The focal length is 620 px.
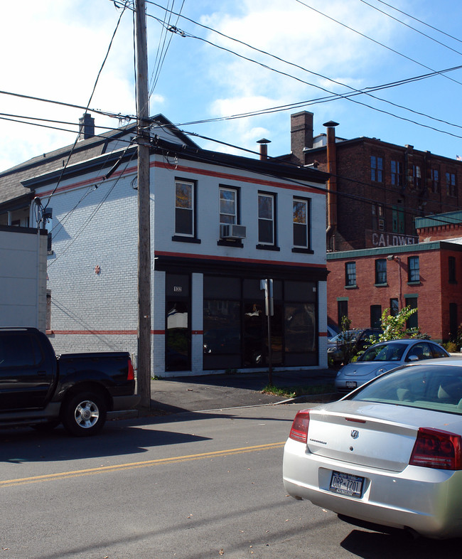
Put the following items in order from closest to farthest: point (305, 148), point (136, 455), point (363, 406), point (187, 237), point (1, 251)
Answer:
point (363, 406) → point (136, 455) → point (1, 251) → point (187, 237) → point (305, 148)

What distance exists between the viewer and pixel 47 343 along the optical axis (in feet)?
35.1

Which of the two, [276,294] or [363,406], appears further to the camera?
[276,294]

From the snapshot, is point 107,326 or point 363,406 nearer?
point 363,406

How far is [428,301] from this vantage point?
124 ft

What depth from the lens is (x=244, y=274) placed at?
72.0ft

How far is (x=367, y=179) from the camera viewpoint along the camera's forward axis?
47188 mm

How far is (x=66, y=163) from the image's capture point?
77.2 feet

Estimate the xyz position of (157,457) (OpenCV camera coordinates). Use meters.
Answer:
(-1.04, 2.53, 8.75)

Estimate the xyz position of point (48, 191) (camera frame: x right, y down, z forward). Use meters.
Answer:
(-7.18, -3.46, 24.30)

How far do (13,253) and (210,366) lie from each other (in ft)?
26.8

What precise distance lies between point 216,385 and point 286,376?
339 centimetres

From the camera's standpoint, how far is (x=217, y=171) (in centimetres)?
2136

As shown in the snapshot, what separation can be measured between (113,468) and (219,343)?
13271mm

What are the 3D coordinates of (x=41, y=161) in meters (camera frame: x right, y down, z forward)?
(-9.39, -5.83, 30.59)

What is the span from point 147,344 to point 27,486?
7017mm

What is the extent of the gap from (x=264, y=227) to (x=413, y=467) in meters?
18.6

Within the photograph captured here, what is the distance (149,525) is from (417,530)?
2.44 meters

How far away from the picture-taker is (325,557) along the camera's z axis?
488cm

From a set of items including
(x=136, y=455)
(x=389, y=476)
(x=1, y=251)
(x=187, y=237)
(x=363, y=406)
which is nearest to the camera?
(x=389, y=476)

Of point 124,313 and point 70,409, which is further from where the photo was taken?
point 124,313

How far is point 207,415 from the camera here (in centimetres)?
1405

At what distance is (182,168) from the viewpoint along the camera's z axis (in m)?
20.5
